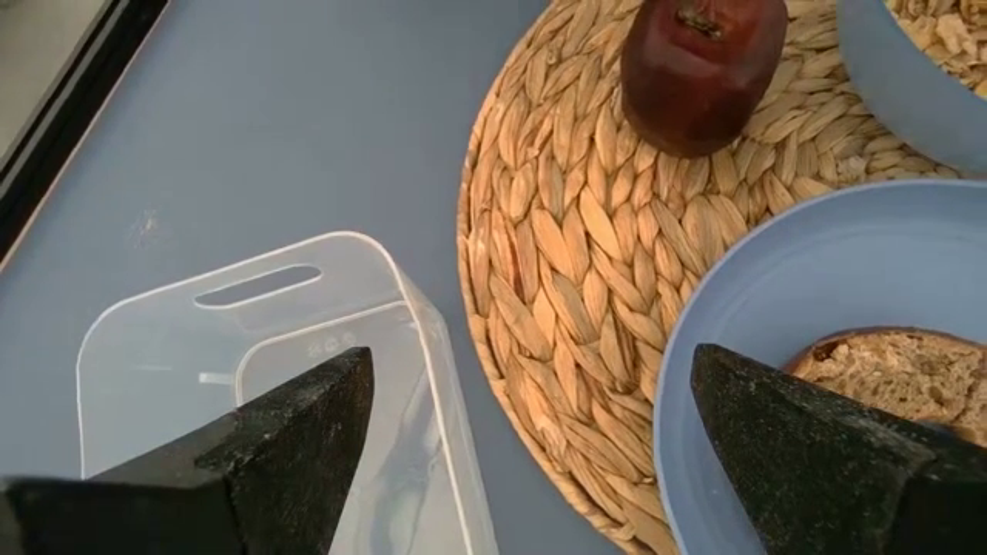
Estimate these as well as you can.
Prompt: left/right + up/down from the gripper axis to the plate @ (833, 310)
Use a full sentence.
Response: The in-plane displacement from the gripper axis to the plate @ (833, 310) amounts to 12.6 cm right and 2.4 cm down.

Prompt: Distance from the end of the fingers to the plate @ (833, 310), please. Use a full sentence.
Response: The gap from the gripper tips to the plate @ (833, 310) is around 15.6 cm.

